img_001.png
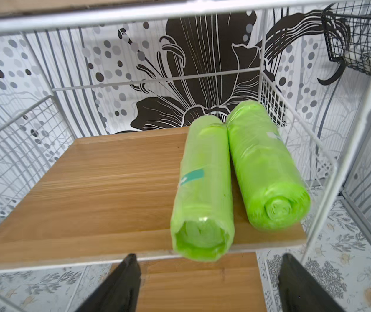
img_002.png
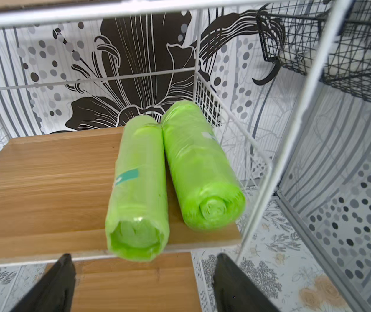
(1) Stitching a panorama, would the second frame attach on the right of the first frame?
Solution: yes
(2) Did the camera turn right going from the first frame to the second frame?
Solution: yes
